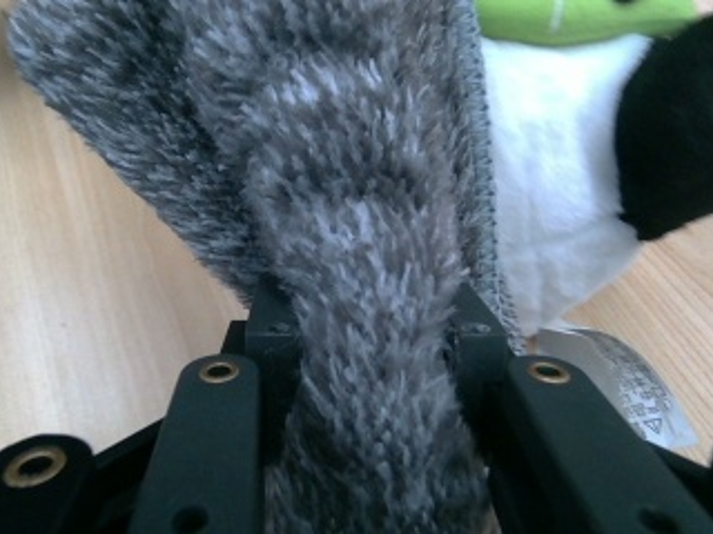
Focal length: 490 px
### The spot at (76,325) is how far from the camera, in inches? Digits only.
8.9

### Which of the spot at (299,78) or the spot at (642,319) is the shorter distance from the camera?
spot at (299,78)

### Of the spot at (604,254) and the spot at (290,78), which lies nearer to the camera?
spot at (290,78)

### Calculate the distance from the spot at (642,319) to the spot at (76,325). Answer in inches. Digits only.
10.3

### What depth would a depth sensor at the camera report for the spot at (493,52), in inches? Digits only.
5.9

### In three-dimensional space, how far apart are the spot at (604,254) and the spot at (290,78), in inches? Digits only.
4.7

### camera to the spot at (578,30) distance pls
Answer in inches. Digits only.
5.8

